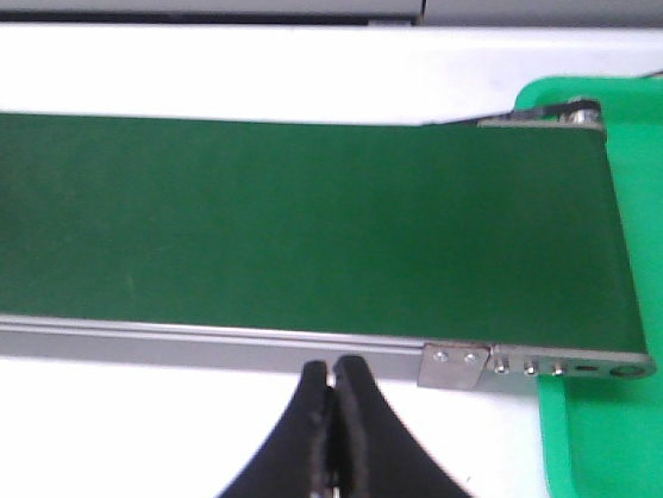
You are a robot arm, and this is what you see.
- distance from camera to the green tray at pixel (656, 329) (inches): 14.7
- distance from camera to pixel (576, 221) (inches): 13.3
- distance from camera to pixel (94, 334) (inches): 13.1
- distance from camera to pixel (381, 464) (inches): 3.0
